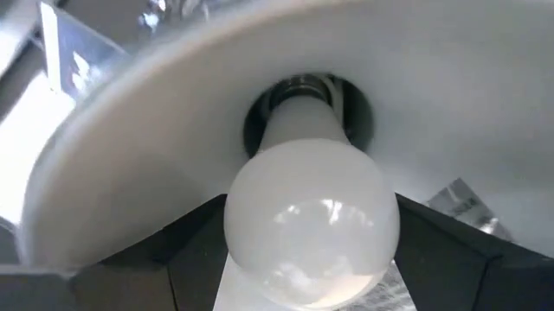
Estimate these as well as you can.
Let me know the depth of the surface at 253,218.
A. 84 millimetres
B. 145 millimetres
A
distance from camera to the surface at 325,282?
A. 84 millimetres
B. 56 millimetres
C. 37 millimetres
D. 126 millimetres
A
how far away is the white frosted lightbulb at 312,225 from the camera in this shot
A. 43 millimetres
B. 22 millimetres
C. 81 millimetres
C
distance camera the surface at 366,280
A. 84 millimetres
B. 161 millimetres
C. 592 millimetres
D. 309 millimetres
A
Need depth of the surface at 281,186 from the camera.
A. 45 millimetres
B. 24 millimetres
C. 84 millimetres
C
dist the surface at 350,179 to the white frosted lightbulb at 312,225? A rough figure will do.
18 millimetres
